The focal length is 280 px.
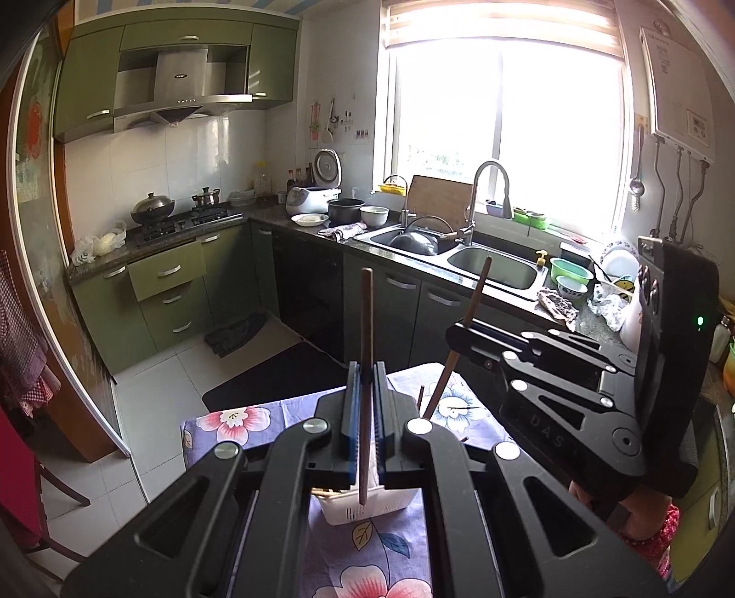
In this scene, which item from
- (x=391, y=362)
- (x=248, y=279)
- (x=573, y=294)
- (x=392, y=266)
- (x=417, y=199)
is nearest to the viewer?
(x=573, y=294)

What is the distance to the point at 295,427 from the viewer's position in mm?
77

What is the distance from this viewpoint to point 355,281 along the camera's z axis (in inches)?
48.54

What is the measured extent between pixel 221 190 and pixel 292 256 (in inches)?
43.51

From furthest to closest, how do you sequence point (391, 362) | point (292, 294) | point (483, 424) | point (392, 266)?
1. point (292, 294)
2. point (391, 362)
3. point (392, 266)
4. point (483, 424)

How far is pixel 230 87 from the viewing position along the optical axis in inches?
58.25

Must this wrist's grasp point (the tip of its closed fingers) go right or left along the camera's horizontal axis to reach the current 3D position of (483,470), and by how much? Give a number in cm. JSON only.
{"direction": "right", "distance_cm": 3.4}

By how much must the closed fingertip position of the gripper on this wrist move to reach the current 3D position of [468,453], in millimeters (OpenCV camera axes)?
(32, 11, -58)

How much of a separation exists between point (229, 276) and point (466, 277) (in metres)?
1.494

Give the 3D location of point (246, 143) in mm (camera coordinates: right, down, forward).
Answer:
(-986, -1322, 1950)

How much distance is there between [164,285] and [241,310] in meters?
0.687

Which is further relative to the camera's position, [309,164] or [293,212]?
[309,164]

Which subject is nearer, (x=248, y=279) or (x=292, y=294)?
(x=292, y=294)

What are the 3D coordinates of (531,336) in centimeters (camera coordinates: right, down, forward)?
(10.4, 2.2, 15.3)

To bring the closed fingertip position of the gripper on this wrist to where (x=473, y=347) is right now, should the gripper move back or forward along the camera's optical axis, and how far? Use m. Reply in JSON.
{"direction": "forward", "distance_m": 0.029}

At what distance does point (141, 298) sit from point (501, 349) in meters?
1.679

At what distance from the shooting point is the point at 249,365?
162.2 cm

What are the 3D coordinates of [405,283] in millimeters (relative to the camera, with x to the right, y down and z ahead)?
(151, -71, 1045)

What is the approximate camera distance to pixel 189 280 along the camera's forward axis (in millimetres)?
1424

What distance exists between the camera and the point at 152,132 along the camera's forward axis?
1.299 m

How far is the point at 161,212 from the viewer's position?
1.352 meters

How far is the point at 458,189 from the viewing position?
1.314m

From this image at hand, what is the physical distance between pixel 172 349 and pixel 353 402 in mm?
2022

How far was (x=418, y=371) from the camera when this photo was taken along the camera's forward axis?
2.117 feet

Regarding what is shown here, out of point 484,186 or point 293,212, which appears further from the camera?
point 293,212

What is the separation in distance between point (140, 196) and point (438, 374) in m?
2.151

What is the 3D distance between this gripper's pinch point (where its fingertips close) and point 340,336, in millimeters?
1374
